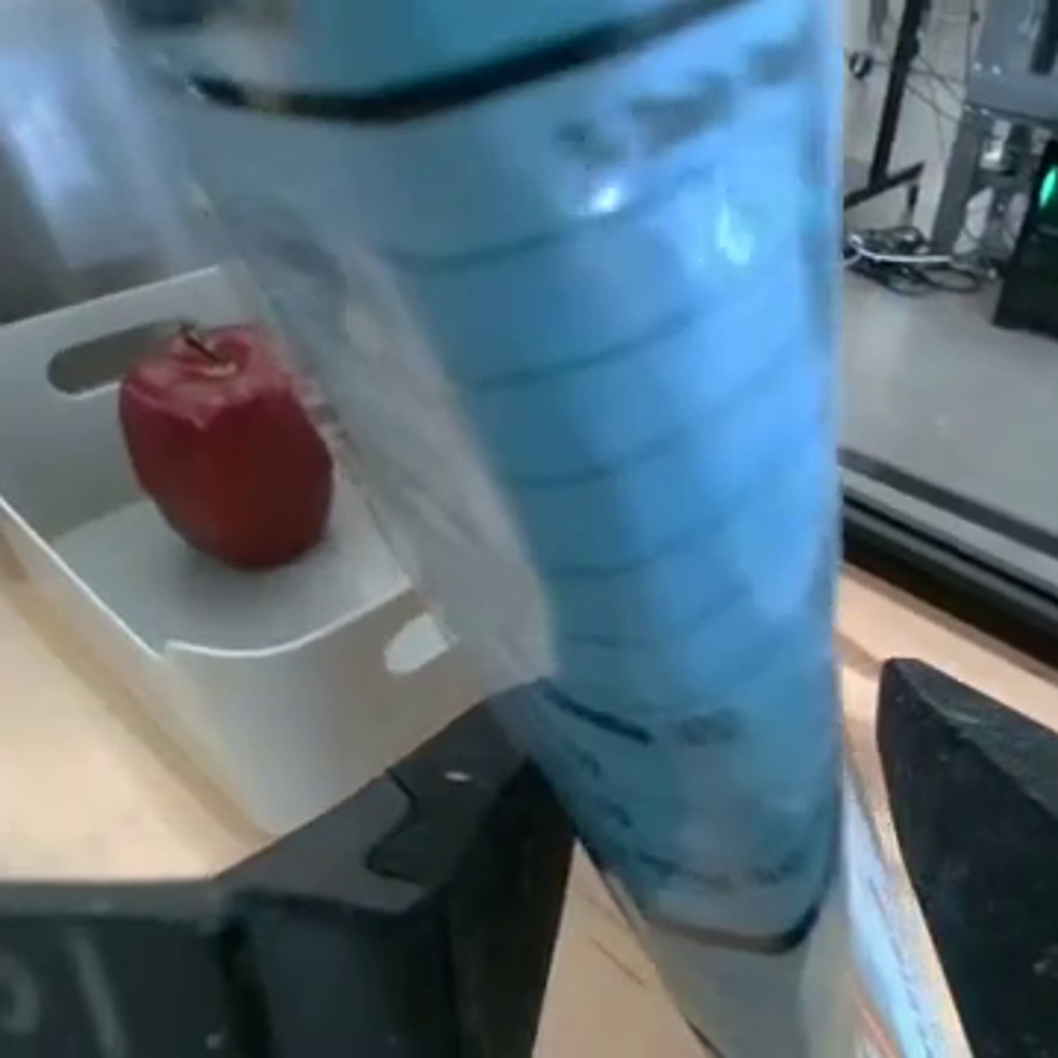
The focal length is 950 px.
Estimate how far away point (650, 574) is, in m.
0.06
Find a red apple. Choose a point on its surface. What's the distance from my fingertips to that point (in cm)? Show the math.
Where the fingertips would meet: pixel (736, 697), depth ~ 10.9 cm
Red apple: pixel (230, 456), depth ~ 30.0 cm
Forward = object depth - fingertip depth = 30.0 - 10.9 = 19.1 cm
Right of the fingertips ~ -14.2 cm
Down from the fingertips ~ -4.3 cm
Straight-line distance = sqrt(forward**2 + right**2 + down**2) = sqrt(19.1**2 + (-14.2)**2 + (-4.3)**2) = 24.2 cm
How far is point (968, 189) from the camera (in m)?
2.88
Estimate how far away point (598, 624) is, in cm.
6.2
